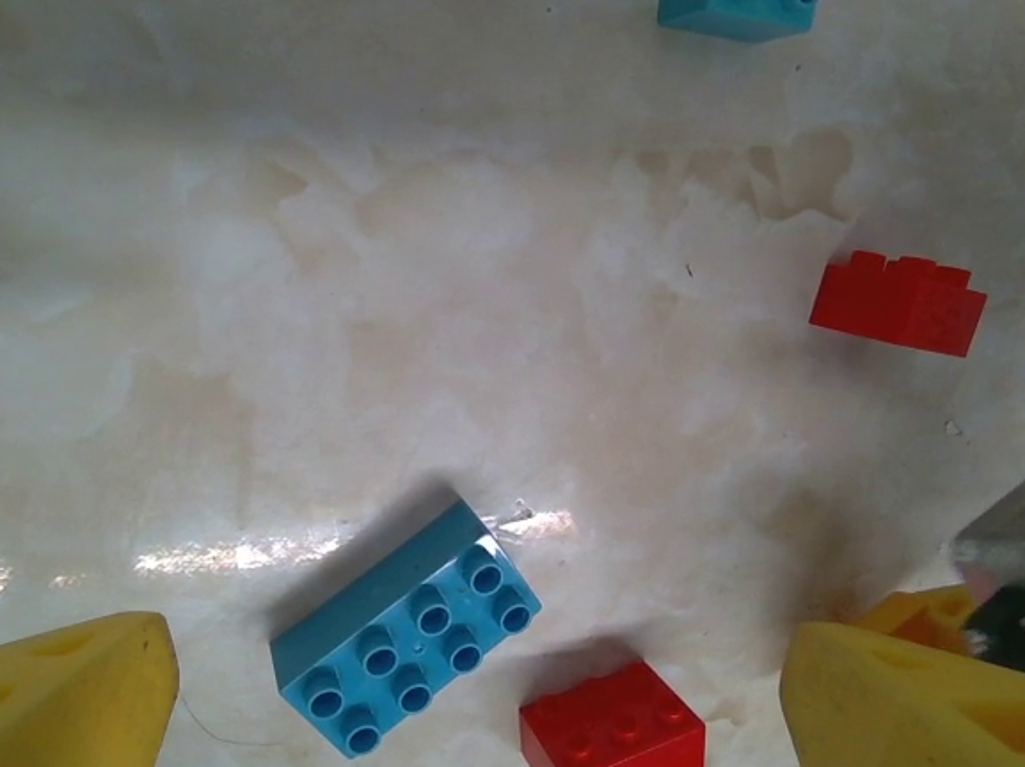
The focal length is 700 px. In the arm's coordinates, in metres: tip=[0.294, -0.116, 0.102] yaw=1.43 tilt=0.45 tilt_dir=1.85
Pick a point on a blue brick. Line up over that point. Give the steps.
Blue brick: pixel (409, 632)
Spot straight below the gripper: (334, 445)
Offset right in the picture: about 0.013 m
Offset up in the picture: about -0.046 m
Picture right, in the arm's axes = (cos(yaw), sin(yaw)) = (cos(1.43), sin(1.43)) = (0.140, 0.990)
Picture up, in the arm's axes = (-sin(yaw), cos(yaw)) = (-0.990, 0.140)
Move = offset right * picture right + offset up * picture up = 0.013 * (0.140, 0.990) + (-0.046) * (-0.990, 0.140) = (0.047, 0.006) m
New position = tip + move = (0.294, -0.116) + (0.047, 0.006) = (0.341, -0.110) m
Length of the move = sqrt(0.047^2 + 0.006^2) = 0.047 m
Already lined up (within 0.02 m)? 0.047 >= 0.02, so no
